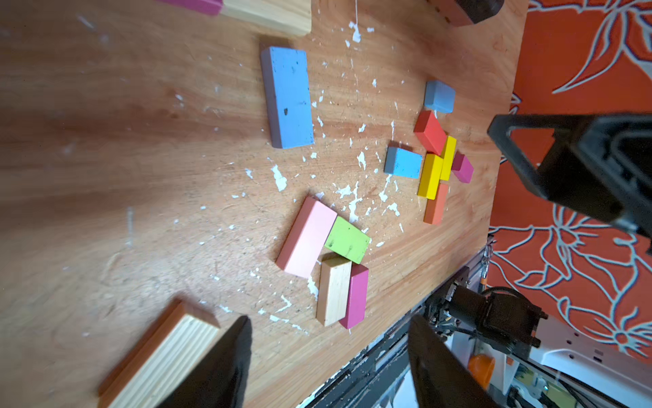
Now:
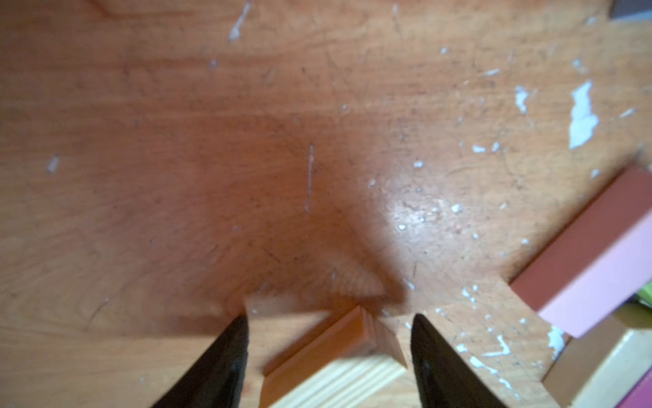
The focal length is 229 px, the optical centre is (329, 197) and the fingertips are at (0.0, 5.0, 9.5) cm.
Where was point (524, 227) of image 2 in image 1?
[272, 231]
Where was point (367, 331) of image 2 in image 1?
[188, 310]
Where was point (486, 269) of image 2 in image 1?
[259, 257]
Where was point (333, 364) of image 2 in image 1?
[173, 332]
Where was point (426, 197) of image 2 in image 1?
[212, 223]
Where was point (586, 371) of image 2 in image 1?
[326, 298]
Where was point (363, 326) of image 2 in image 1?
[185, 311]
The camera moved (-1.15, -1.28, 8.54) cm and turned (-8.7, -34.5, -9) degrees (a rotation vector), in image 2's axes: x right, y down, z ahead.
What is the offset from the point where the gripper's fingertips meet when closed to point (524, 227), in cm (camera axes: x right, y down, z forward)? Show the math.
In image 1: (272, 231)
Lens distortion: small
Corrected for the turn = (272, 231) rotated by (8.7, 34.5, 9) degrees = (412, 197)
Parallax in x = 412 - 524 = -112 px
Pixels from centre = 412 - 329 = 83 px
Depth = (focal length * move right - pixels from centre * move ahead) / parallax = (229 * (-1.15) - 83 * 8.54) / (-112) = (-263.35 - 708.82) / (-112) = -972.17 / (-112) = 8.7 cm
Right of the camera = (x - centre x) * depth / focal length = (524 - 329) * 8.7 / 229 = 7.4 cm
Down from the camera = (y - centre y) * depth / focal length = (227 - 197) * 8.7 / 229 = 1.1 cm
Offset = (right, down, depth) - fingertips = (7.4, 1.1, 8.7) - (0.0, 5.0, 9.5) = (7.4, -3.9, -0.8) cm
Between the fingers? no
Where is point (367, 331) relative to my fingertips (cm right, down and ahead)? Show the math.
In image 1: (188, 310)
Lens distortion: small
Corrected for the turn = (188, 310) rotated by (8.7, 34.5, 9) degrees = (333, 246)
Parallax in y = 246 - 331 = -85 px
Pixels from centre = 246 - 197 = 49 px
Depth = (focal length * move down - pixels from centre * move ahead) / parallax = (229 * (-1.28) - 49 * 8.54) / (-85) = (-293.12 - 418.46) / (-85) = -711.58 / (-85) = 8.4 cm
Right of the camera ~ 1.4 cm
Down from the camera ~ 4.6 cm
Offset = (right, down, depth) - fingertips = (1.4, 4.6, 8.4) - (0.0, 5.0, 9.5) = (1.4, -0.4, -1.1) cm
Between the fingers? yes
